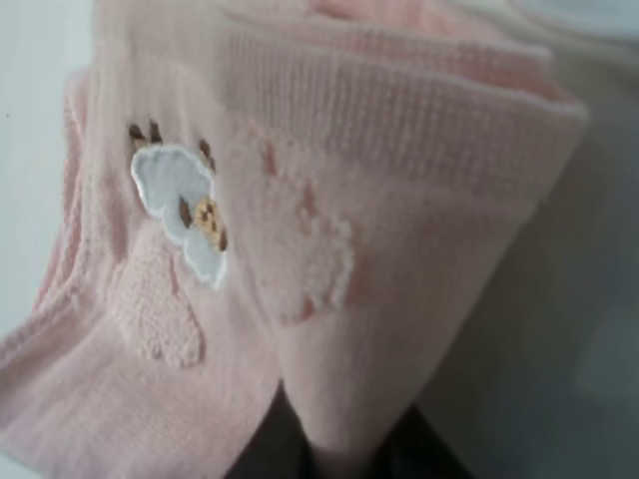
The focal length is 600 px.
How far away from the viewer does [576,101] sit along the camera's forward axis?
97mm

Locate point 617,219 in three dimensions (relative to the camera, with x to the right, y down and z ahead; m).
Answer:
(0.047, -0.004, 0.094)

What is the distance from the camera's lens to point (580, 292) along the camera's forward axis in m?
0.10

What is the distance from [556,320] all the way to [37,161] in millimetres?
268

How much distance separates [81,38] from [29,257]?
0.12 m

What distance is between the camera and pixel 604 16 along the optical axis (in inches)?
3.68

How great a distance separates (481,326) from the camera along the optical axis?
0.11 m

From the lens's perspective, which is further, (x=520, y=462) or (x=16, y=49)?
(x=16, y=49)

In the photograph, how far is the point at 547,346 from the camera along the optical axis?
10.4cm

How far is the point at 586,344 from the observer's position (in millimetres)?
98

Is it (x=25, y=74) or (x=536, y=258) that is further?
(x=25, y=74)

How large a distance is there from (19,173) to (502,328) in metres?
0.29

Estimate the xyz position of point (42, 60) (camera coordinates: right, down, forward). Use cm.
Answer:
(-13.0, -8.6, 28.6)

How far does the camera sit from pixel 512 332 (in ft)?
0.36

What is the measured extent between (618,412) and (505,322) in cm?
2.3

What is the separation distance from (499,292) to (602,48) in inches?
1.72

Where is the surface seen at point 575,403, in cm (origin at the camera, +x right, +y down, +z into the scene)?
(4.2, 2.6, 10.0)

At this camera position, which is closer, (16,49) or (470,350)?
(470,350)

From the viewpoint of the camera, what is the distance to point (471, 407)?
11.5cm

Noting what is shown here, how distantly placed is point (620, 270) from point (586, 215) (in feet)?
0.03

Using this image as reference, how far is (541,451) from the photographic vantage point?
0.10 m
